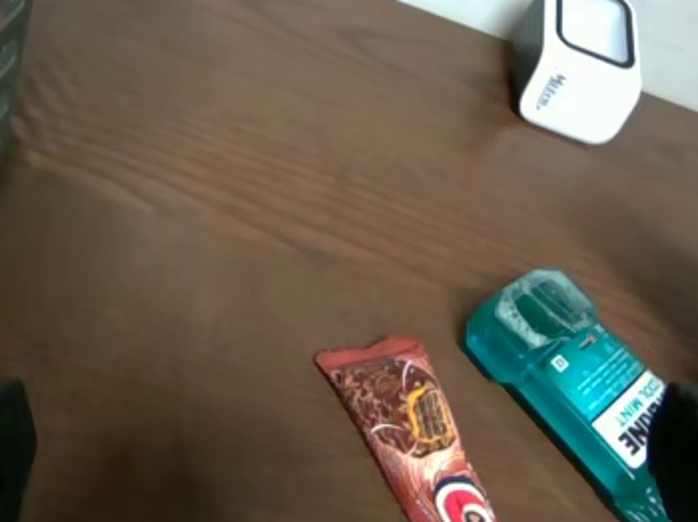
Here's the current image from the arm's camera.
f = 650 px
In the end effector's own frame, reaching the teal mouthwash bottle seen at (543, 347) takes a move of 9.7 centimetres to the right, 12.9 centimetres down and 17.0 centimetres forward.
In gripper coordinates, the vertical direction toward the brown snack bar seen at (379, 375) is down.
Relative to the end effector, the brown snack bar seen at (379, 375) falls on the right.
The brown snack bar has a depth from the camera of 28.0 centimetres.
